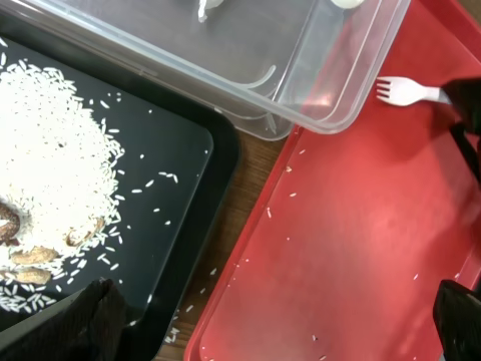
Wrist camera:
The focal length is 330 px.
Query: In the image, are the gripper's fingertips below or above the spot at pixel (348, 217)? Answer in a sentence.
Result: In the image, the gripper's fingertips are below the spot at pixel (348, 217).
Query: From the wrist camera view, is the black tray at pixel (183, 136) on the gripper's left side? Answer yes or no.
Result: yes
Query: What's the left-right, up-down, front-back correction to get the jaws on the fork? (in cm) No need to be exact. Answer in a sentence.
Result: Along the gripper's own axes, the fork is offset from the fingertips by 12 cm to the right, 1 cm up and 24 cm forward.
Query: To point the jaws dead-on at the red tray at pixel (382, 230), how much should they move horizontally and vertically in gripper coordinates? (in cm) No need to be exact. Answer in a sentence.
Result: Move the gripper 10 cm to the right and 12 cm down.
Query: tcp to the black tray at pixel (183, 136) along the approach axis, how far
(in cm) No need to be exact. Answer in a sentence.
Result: Along where the gripper points, the separation between its tips and the black tray at pixel (183, 136) is 16 cm.
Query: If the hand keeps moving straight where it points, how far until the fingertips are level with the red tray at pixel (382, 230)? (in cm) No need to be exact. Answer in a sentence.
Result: The forward offset of the red tray at pixel (382, 230) from the gripper's fingertips along the tool axis is 20 cm.
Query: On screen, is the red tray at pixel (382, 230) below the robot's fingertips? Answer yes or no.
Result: No.
